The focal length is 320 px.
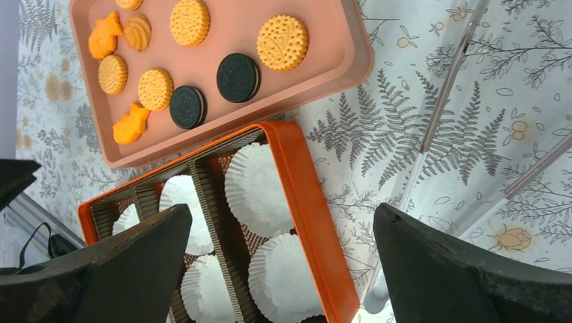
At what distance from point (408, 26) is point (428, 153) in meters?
0.10

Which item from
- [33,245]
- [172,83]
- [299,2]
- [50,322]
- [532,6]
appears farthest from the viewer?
[33,245]

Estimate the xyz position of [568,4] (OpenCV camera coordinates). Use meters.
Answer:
(0.184, -0.102, 0.213)

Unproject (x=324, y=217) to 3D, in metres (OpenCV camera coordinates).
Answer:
(0.035, 0.052, 0.298)

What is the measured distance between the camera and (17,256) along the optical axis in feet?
2.18

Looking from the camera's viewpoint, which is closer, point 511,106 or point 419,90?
point 511,106

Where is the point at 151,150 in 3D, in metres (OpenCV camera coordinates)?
(-0.151, -0.013, 0.359)

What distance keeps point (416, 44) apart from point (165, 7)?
269 millimetres

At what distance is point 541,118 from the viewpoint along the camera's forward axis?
22.5cm

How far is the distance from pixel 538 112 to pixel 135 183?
0.38 meters

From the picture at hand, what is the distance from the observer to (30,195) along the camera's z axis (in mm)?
603

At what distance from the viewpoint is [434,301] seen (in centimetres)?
8.8

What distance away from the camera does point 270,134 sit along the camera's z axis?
0.27m

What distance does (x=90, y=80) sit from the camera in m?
0.41

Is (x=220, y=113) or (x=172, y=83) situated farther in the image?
(x=172, y=83)

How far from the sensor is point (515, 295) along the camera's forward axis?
57 millimetres

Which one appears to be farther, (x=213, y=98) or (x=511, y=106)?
(x=213, y=98)

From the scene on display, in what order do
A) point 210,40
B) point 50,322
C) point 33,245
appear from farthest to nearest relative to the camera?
1. point 33,245
2. point 210,40
3. point 50,322

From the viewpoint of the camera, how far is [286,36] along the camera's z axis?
0.28 meters

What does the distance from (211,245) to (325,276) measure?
0.505 feet

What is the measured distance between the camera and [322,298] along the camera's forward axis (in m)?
0.26

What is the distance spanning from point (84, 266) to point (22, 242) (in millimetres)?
767

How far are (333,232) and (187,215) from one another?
188 millimetres
